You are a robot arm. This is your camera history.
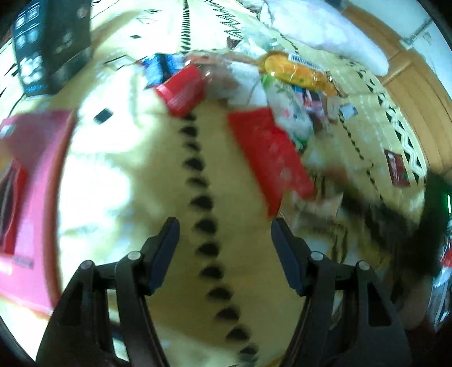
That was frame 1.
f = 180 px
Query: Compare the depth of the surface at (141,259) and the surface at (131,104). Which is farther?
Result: surface at (131,104)
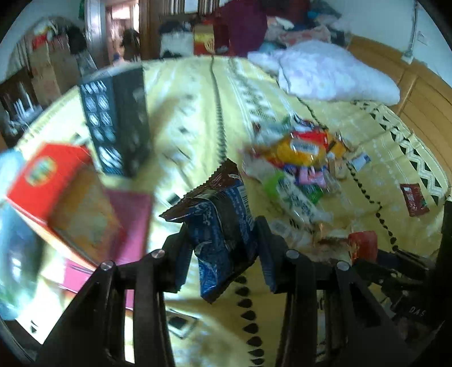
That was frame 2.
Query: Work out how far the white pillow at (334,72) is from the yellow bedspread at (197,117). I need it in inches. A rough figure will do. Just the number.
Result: 27
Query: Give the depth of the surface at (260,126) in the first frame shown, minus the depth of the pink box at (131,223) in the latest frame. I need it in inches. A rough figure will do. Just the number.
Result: -2
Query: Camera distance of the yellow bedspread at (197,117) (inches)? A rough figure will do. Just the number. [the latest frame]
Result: 17
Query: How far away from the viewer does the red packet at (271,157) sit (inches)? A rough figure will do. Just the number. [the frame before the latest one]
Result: 7
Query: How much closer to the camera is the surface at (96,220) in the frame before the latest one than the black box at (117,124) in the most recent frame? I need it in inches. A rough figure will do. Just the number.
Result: 4
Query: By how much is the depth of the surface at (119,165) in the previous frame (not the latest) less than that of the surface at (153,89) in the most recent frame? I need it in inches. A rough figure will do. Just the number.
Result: 17
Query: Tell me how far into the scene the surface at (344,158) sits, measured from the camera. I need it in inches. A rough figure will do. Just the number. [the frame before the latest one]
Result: 10
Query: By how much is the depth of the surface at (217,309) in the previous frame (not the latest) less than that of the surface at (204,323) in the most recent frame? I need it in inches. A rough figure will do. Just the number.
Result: 2
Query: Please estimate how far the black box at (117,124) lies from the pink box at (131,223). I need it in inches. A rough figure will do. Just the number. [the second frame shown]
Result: 6
